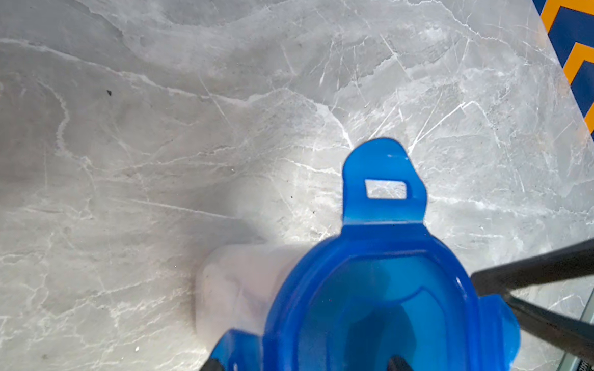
which is deeper the surface at 535,167 or the surface at 151,309
The surface at 535,167
Of the surface at 274,102 and the surface at 572,336, is the latter farther from the camera? True or false?
False
Of the surface at 365,114 and the surface at 270,363, is the latter farther from the camera? True or false?
False
What is the depth value of the surface at 438,170, in inches?
12.7 inches
What distance separates the surface at 365,114 from the surface at 438,170, in inches?
3.7 inches
how far is it the surface at 274,102 to the surface at 535,167
Report lengths in inches.
13.0 inches
